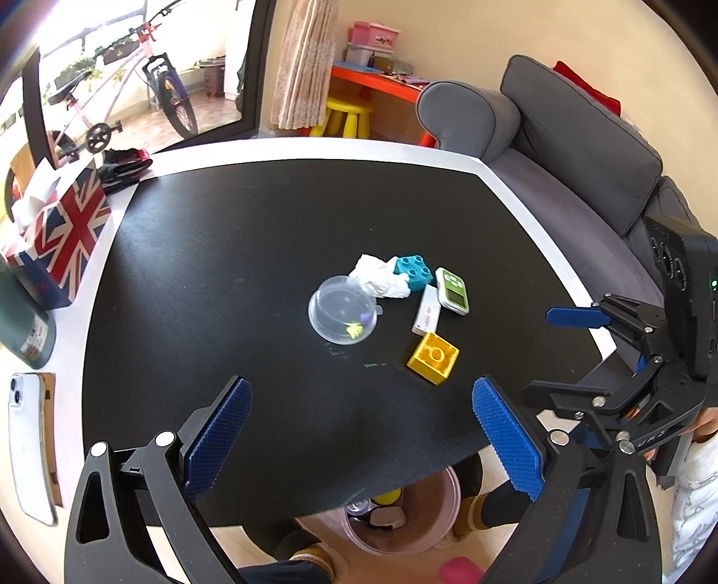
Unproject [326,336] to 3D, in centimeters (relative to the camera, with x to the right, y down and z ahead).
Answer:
(-3.0, 2.6, 23.0)

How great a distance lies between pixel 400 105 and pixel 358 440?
5.568ft

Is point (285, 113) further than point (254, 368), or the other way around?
point (285, 113)

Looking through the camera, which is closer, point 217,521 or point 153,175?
point 217,521

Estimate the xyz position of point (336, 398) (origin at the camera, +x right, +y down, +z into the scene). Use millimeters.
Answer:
(-20, 72, 205)

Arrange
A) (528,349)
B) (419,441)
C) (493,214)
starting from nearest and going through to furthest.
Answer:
1. (419,441)
2. (528,349)
3. (493,214)

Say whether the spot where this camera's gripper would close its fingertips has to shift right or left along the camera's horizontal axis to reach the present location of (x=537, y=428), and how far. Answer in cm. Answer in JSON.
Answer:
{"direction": "right", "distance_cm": 5.7}

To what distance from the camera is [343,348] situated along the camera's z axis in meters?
0.230

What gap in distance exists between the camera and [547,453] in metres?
0.061

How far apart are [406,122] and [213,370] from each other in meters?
1.661

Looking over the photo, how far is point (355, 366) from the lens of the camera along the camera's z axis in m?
0.224

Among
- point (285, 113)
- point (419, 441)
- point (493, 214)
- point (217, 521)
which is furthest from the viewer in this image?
point (285, 113)

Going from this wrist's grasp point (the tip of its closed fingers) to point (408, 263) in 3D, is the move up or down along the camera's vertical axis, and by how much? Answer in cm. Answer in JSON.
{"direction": "up", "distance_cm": 7.7}

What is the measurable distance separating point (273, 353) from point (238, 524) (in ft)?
0.458

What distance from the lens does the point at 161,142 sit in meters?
1.058

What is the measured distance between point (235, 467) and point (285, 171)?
37.2 centimetres

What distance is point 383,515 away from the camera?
466mm

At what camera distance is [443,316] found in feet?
0.894

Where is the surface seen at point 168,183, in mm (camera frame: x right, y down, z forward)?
(-284, -178, 301)

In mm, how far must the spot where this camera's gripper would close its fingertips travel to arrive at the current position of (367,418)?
88

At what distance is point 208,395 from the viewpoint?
18.1 centimetres

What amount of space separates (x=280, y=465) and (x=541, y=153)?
1.252m

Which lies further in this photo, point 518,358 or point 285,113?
point 285,113

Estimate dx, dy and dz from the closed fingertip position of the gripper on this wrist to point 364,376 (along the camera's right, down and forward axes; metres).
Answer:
(0.002, 0.023, 0.090)

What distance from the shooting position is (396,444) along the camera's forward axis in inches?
7.62

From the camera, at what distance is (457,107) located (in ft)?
1.751

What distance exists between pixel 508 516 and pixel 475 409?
0.464 metres
